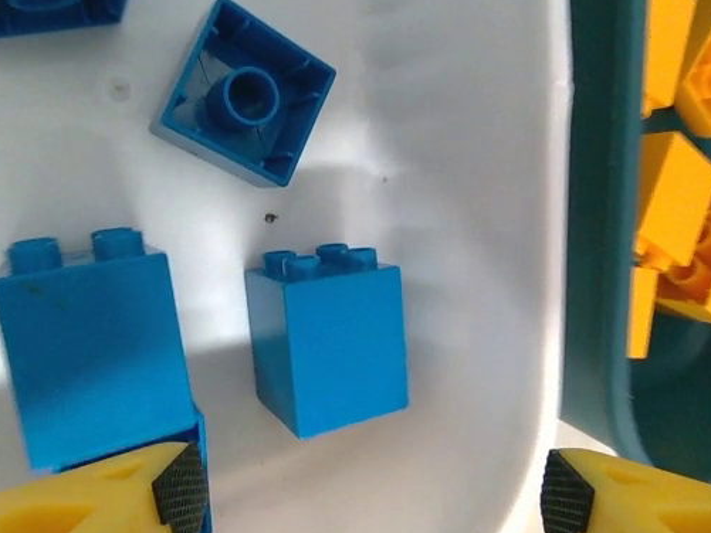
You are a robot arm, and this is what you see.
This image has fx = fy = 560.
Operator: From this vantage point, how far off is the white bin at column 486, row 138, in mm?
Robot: 138
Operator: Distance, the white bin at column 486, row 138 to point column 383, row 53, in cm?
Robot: 4.4
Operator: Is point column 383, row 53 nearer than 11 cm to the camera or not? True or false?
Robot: False
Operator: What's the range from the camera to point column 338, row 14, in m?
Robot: 0.157
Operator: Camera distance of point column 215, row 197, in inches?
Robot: 5.8
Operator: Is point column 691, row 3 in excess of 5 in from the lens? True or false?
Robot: True
